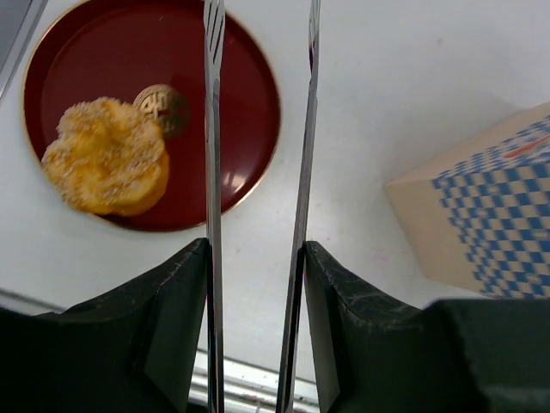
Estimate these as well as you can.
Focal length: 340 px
How far ahead along the tool axis is the plate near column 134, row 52 from the TCP?
Options: 33.7 cm | 22.0 cm

33.7 cm

Where's the plate relative to the claw, left or right?
Options: left | right

left

